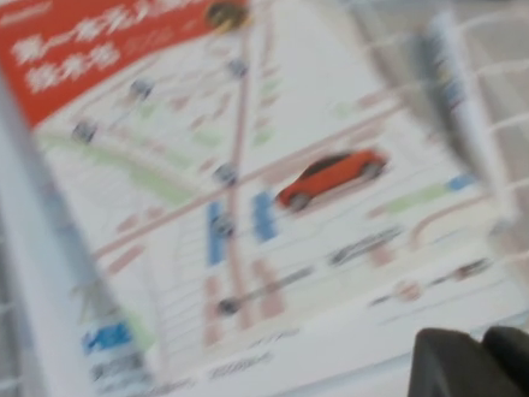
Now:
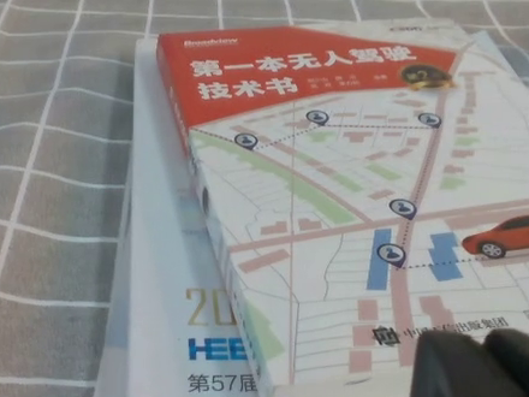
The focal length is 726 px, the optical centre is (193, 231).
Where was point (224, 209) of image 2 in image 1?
[84, 214]
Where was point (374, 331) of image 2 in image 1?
[219, 304]
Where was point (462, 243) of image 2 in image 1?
[276, 200]
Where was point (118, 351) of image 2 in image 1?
[31, 352]
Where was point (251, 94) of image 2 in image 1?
[79, 72]
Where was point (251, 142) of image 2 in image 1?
[89, 133]
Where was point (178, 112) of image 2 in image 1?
[20, 107]
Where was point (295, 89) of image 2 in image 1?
[116, 57]
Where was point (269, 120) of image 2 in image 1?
[101, 102]
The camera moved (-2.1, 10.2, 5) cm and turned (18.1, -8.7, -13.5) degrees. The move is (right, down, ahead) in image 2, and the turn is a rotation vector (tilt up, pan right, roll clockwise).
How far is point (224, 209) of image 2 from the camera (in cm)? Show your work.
In image 1: (84, 214)
Lens distortion: small
With the camera's turn undone = (84, 214) rotated by (-18.1, 8.7, 13.5) degrees = (172, 434)
Parallax in y = 434 − 209 = 225 px
Pixels from centre = 434 − 231 = 203 px
Depth = (focal length × move down − pixels from centre × move ahead) ÷ parallax = (726 × 10.2 − 203 × 5) ÷ 225 = (7405.2 − 1015) ÷ 225 = 6390.2 ÷ 225 = 28.4 cm
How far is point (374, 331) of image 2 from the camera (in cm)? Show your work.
In image 1: (219, 304)
Lens distortion: small
With the camera's turn undone = (219, 304) rotated by (-18.1, 8.7, 13.5) degrees = (289, 572)
Parallax in y = 572 − 331 = 241 px
Pixels from centre = 572 − 231 = 341 px
Depth = (focal length × move down − pixels from centre × move ahead) ÷ parallax = (726 × 10.2 − 341 × 5) ÷ 241 = (7405.2 − 1705) ÷ 241 = 5700.2 ÷ 241 = 23.7 cm
